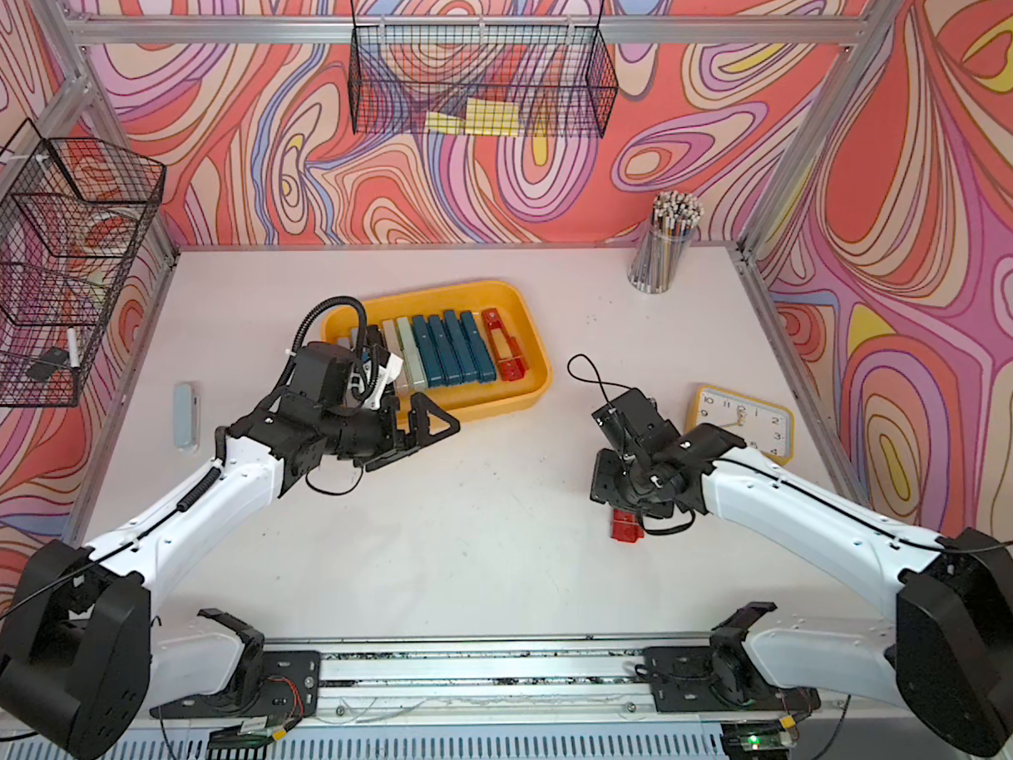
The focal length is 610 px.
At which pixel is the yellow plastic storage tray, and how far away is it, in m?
(521, 304), 1.055 m
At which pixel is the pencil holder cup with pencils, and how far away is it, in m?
(675, 215), 1.026 m
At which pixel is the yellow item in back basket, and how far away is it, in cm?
(495, 118), 94.0 cm
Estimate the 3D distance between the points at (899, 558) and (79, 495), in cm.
103.8
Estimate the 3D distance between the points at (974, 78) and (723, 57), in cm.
32.4
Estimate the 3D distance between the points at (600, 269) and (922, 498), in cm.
62.2
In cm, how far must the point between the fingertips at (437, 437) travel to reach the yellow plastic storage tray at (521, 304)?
34.3
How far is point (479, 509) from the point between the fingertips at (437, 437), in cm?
16.6
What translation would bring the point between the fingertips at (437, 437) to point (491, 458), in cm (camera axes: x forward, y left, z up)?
13.9, -8.4, -6.2
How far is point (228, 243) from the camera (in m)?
1.260
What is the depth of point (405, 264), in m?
1.265
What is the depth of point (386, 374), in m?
0.780
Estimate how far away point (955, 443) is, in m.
0.782
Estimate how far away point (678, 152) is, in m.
1.119
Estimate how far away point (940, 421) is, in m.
0.797
